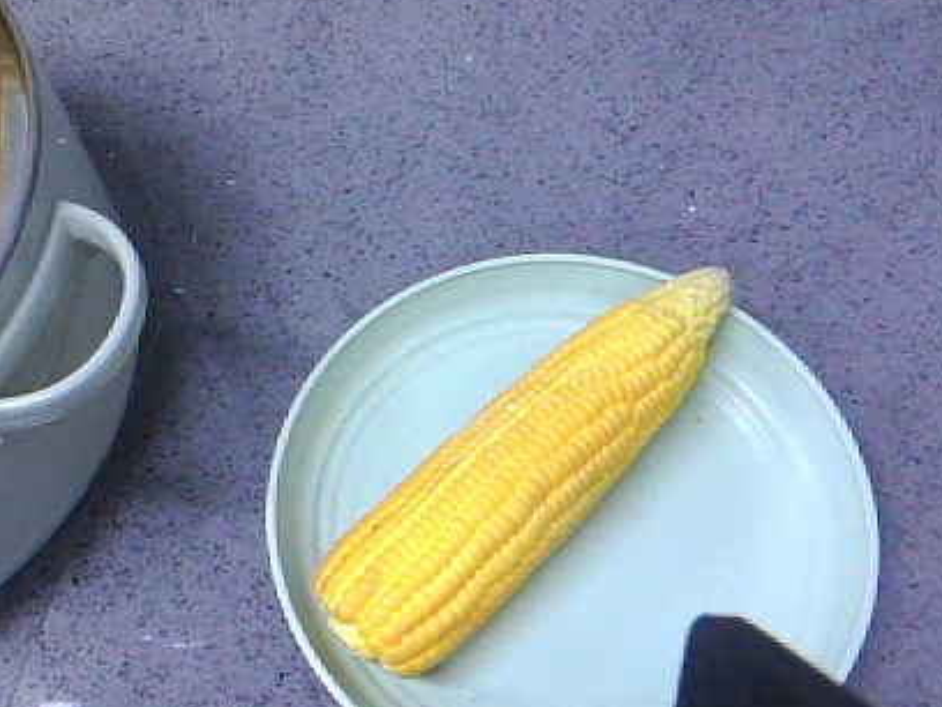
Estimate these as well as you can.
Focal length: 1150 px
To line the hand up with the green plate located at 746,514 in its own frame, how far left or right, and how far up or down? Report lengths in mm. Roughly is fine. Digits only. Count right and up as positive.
(144, -101)
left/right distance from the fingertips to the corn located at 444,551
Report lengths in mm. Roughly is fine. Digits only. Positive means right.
38
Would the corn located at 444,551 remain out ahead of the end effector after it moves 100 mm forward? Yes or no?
Yes.
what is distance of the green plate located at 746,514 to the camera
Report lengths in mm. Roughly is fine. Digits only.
390
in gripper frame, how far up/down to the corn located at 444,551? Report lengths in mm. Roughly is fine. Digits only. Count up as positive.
-95
